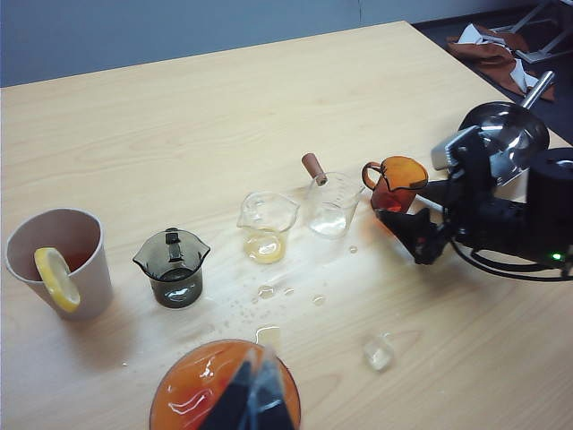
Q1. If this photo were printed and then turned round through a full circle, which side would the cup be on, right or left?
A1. left

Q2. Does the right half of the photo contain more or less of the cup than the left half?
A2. less

